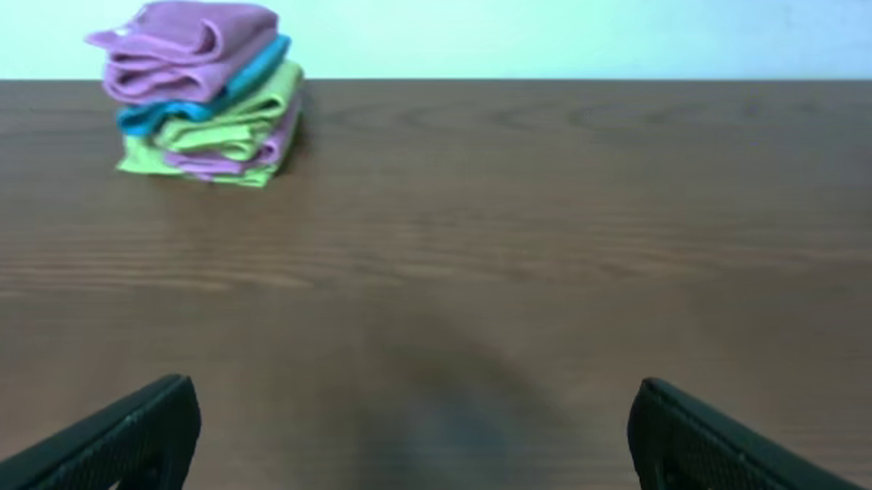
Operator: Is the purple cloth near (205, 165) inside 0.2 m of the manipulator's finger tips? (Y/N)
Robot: N
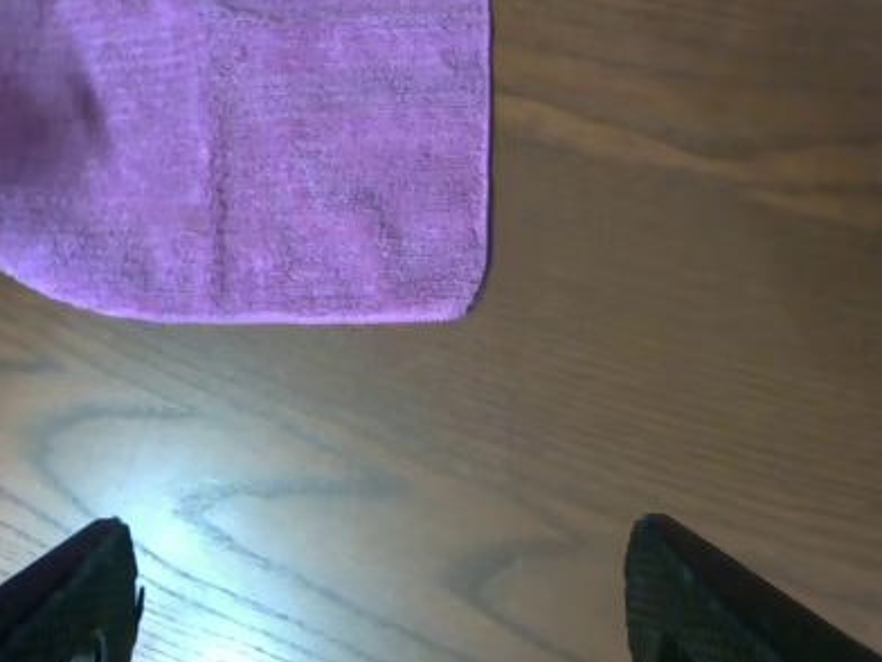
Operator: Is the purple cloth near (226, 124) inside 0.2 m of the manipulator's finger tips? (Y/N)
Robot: N
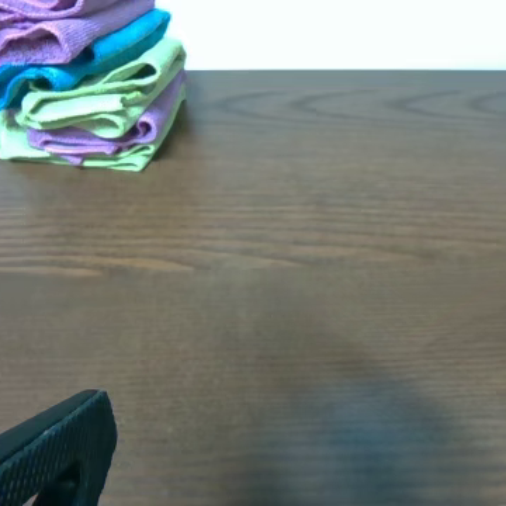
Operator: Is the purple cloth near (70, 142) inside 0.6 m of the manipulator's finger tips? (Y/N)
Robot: Y
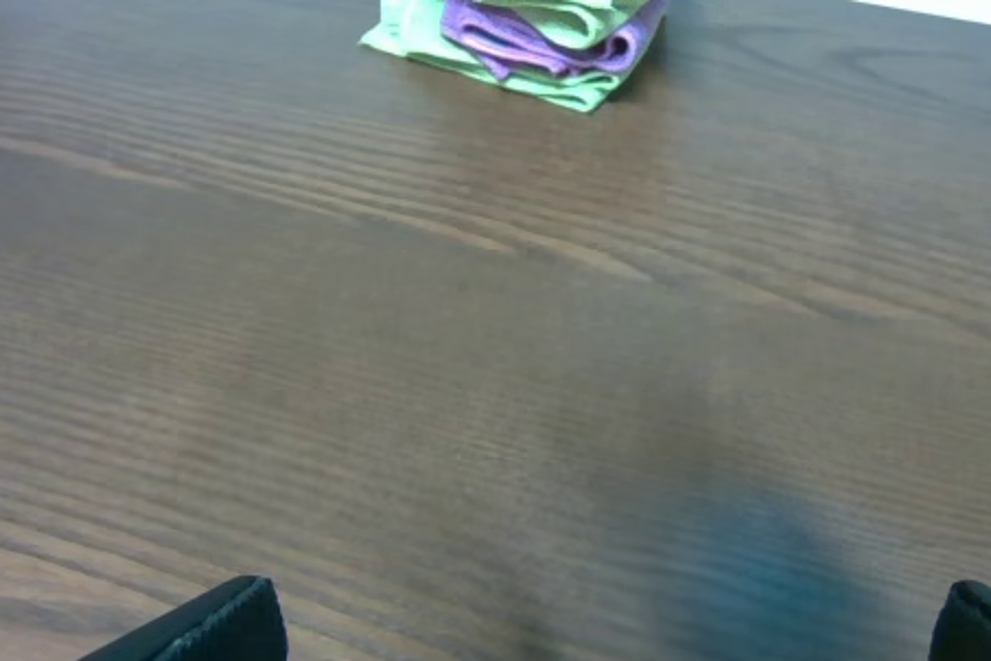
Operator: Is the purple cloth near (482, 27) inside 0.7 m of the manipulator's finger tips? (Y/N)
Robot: Y
